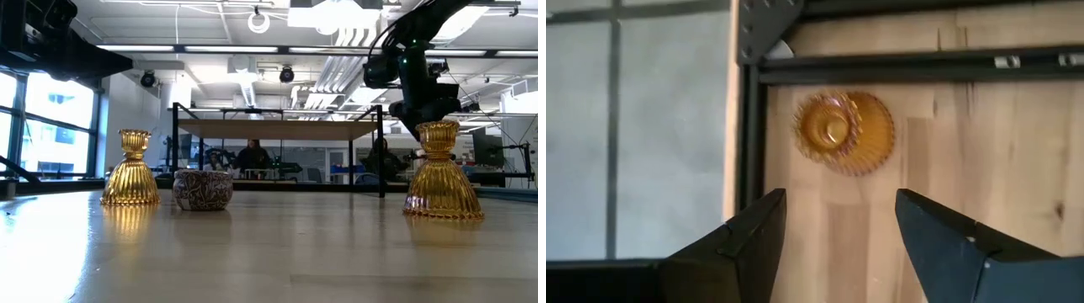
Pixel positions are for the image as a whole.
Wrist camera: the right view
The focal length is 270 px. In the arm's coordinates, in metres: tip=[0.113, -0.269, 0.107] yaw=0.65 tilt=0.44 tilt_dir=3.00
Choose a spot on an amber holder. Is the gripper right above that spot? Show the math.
Amber holder: at (842, 133)
Spot straight below the gripper: (878, 168)
Error right in the picture: about -0.014 m
Error up in the picture: about 0.027 m
Picture right, in the arm's axes = (cos(yaw), sin(yaw)) = (cos(0.65), sin(0.65)) = (0.796, 0.605)
Picture up, in the arm's axes = (-sin(yaw), cos(yaw)) = (-0.605, 0.796)
Move = error right * picture right + error up * picture up = -0.014 * (0.796, 0.605) + 0.027 * (-0.605, 0.796) = (-0.027, 0.013) m
Goal = tip + move = (0.113, -0.269) + (-0.027, 0.013) = (0.086, -0.256) m
Length of the move = sqrt((-0.027)^2 + 0.013^2) = 0.030 m
Lined up (within 0.02 m)? 0.030 >= 0.02, so no
